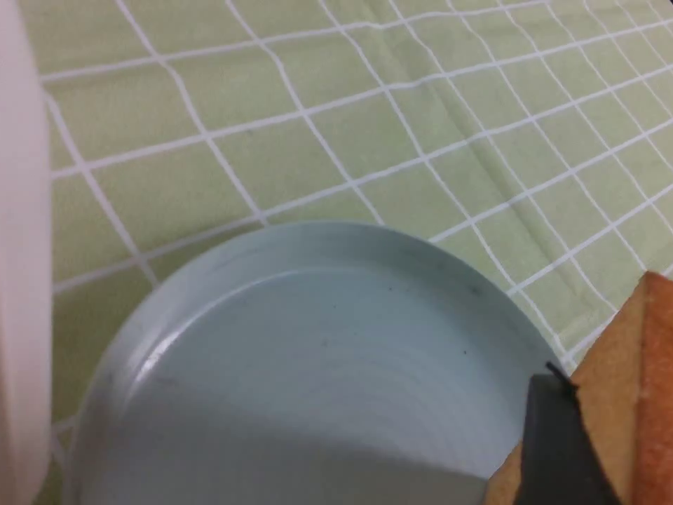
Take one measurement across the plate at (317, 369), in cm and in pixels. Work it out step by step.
Actual span ≈ 17.9 cm
Edges: (99, 363), (544, 363)
Span in the image = 544 - 99 = 445 px
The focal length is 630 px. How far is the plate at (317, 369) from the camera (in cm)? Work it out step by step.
Distance = focal length · actual span / span in the image = 630 · 17.9 / 445 = 25.3 cm
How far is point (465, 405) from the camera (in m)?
0.279
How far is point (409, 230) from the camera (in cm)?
32.2
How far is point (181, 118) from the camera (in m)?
0.282
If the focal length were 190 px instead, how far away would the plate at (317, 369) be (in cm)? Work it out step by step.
Distance = focal length · actual span / span in the image = 190 · 17.9 / 445 = 7.6 cm
